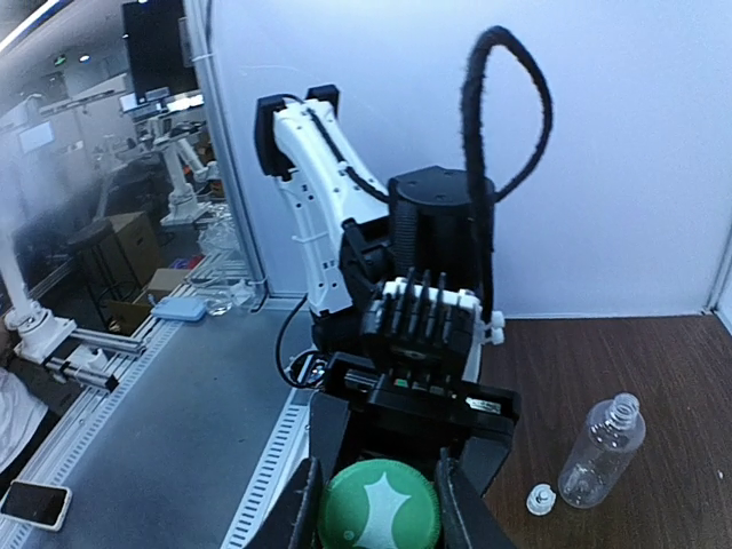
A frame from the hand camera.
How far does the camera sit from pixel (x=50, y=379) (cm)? Approx. 66.6 cm.
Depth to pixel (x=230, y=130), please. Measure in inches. Approx. 25.7 in.
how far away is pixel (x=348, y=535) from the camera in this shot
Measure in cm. Approx. 7.3 cm.
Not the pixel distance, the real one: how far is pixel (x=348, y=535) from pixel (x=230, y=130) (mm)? Approx. 709 mm.
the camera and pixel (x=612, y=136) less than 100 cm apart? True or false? True.
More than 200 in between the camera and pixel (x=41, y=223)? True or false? False.
